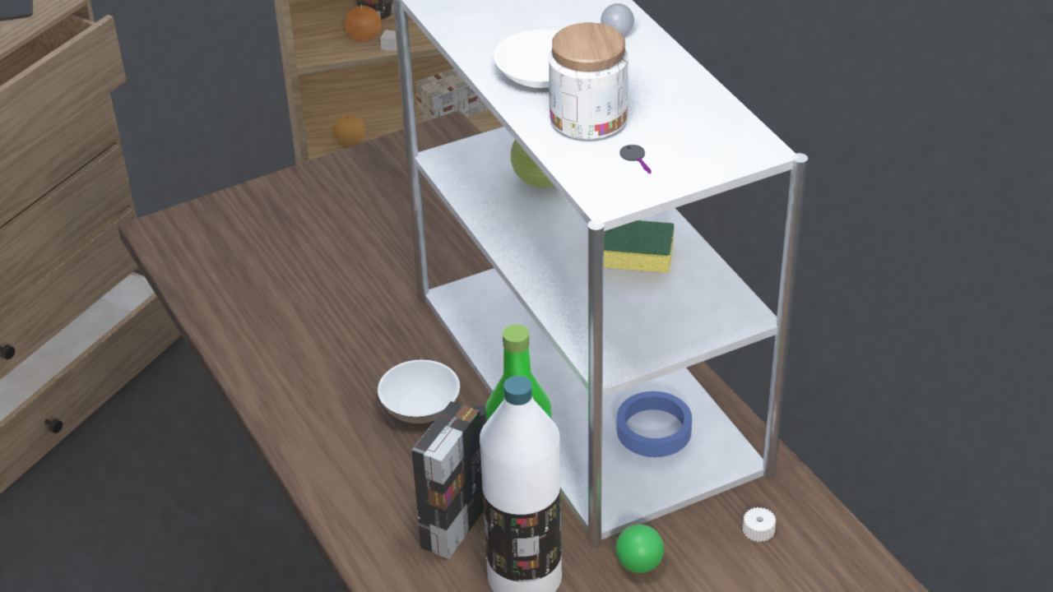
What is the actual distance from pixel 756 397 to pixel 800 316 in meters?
0.251

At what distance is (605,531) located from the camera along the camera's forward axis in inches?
82.01

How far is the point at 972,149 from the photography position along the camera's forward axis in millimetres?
3763

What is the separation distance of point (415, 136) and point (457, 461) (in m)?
0.476

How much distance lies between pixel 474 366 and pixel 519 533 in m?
0.425

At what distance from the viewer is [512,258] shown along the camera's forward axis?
2107 mm

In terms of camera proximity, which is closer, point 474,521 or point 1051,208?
point 474,521

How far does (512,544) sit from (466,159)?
0.564 m

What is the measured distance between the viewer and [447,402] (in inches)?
89.11

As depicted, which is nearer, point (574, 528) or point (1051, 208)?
point (574, 528)

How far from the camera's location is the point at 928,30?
413.4cm

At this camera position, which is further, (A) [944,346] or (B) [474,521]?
(A) [944,346]

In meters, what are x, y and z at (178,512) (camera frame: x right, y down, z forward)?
(-0.607, 0.377, 3.001)

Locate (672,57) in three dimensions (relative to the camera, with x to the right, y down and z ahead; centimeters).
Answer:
(17.0, -27.8, 200.6)

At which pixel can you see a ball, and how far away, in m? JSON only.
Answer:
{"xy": [618, 17], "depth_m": 2.013}

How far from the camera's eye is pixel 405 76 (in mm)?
2190

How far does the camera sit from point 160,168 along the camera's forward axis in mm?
3777

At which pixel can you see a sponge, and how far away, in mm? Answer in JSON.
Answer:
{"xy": [639, 246], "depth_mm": 2067}

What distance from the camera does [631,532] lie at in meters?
2.024
